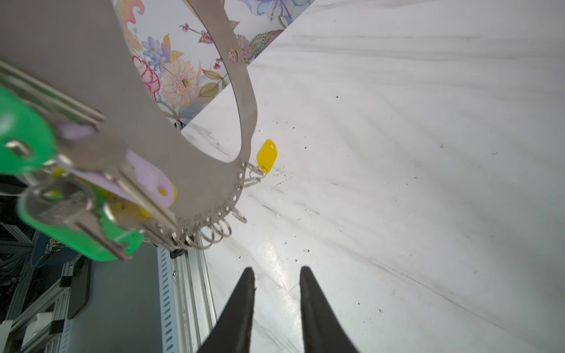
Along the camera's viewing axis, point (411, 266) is 24 centimeters out.
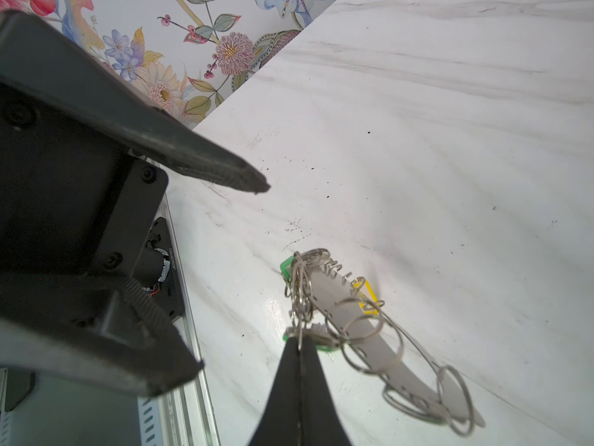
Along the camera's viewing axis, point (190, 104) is 59 centimeters out.
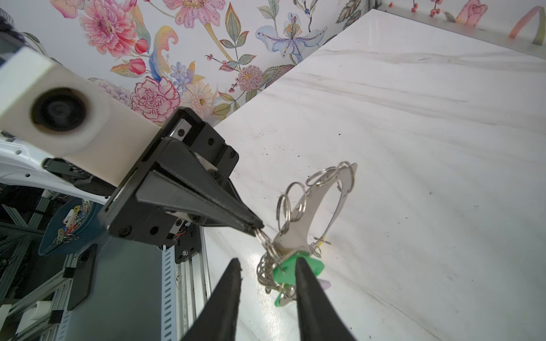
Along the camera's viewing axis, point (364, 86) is 46 centimeters out.
